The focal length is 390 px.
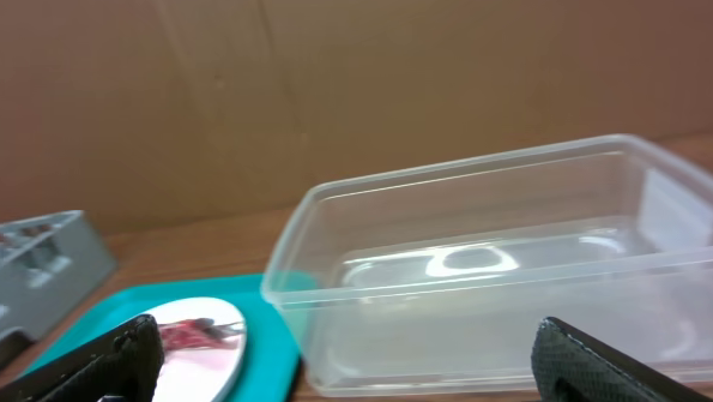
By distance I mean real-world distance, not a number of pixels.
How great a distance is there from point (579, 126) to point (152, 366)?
0.628 metres

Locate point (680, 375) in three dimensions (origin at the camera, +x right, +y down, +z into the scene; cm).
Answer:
(21.0, 11.3, 25.8)

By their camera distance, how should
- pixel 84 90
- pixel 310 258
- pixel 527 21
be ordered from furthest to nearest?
pixel 84 90
pixel 527 21
pixel 310 258

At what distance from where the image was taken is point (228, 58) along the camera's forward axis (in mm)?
562

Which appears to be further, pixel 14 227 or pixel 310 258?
pixel 14 227

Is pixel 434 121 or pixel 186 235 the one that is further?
pixel 186 235

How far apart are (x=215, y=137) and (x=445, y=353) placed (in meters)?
0.499

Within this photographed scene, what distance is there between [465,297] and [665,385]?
7.26 inches

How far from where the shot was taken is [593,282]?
22.9 cm

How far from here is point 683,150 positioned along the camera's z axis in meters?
0.526

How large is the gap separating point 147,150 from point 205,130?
0.380 ft

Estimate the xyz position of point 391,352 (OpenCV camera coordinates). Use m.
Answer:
(0.025, 0.109, 0.284)

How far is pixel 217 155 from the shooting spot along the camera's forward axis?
63.8cm

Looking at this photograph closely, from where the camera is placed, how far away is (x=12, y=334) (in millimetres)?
445

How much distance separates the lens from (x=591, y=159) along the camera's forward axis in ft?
1.220

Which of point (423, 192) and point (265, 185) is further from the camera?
point (265, 185)

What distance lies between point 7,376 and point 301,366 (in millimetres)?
355

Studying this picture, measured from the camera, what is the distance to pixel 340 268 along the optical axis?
0.442 meters

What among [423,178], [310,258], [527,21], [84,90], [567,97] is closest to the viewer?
[310,258]

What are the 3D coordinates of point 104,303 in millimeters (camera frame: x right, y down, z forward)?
(-319, 129, 481)

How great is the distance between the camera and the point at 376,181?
411 millimetres

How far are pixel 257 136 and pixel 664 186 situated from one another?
514 millimetres

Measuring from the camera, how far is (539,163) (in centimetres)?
38.3
